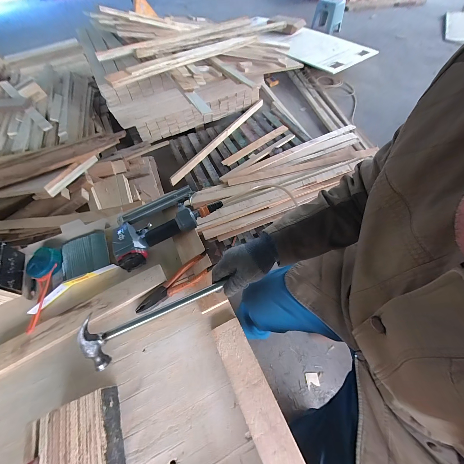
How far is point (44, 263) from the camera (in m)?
0.475
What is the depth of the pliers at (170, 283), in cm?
45.0
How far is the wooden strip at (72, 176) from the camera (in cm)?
87.7
